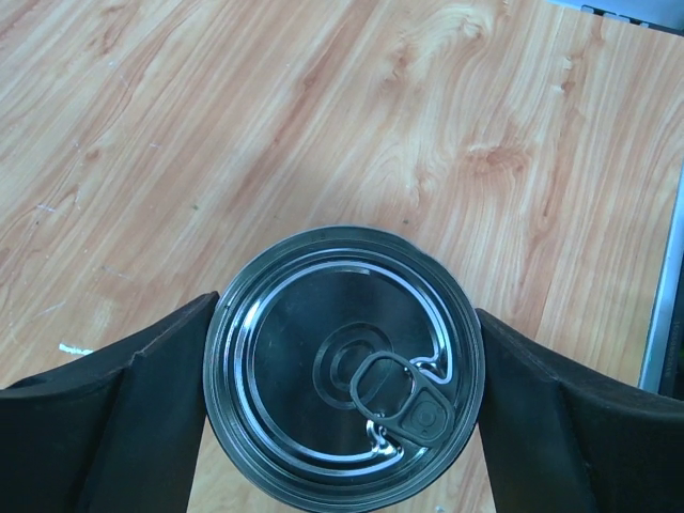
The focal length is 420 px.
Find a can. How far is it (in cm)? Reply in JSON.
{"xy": [345, 353], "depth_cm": 11.5}
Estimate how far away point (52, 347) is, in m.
0.239
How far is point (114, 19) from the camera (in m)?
0.332
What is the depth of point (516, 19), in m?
0.321
